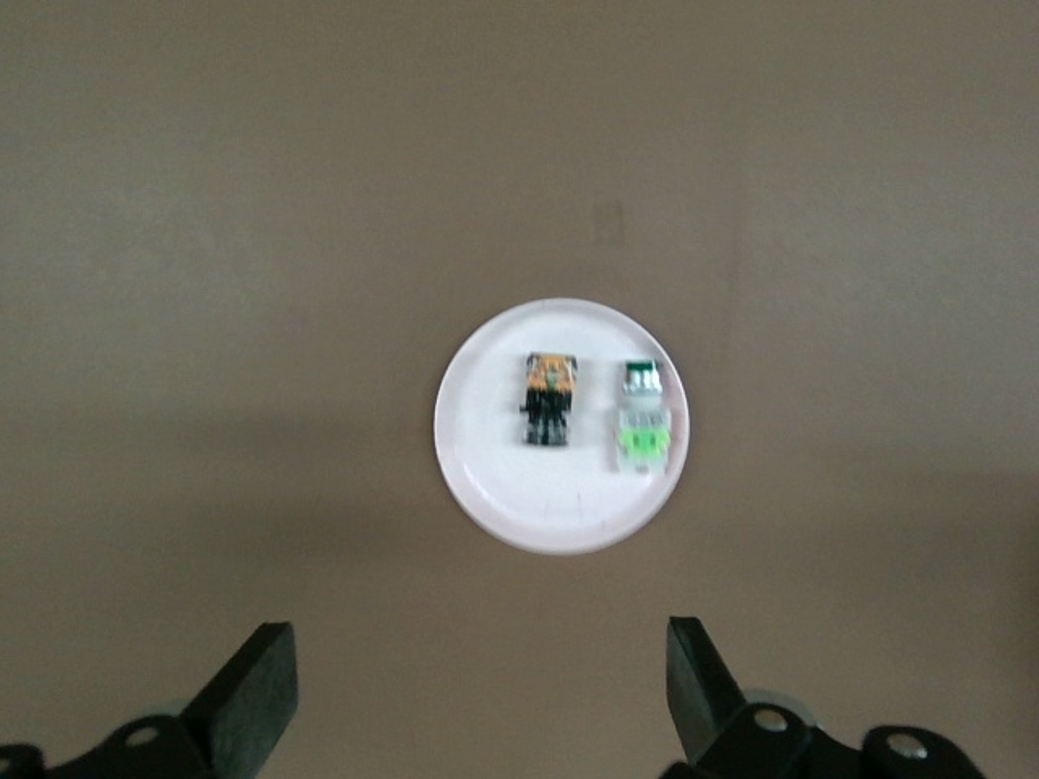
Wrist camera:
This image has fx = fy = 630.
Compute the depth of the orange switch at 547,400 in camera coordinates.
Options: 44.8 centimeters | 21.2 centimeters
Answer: 44.8 centimeters
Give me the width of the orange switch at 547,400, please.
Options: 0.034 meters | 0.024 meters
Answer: 0.034 meters
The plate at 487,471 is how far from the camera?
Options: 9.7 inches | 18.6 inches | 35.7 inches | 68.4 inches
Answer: 18.6 inches
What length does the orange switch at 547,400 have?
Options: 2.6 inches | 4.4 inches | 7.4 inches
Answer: 2.6 inches
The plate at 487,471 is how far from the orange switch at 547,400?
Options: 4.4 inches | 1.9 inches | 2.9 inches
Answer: 2.9 inches
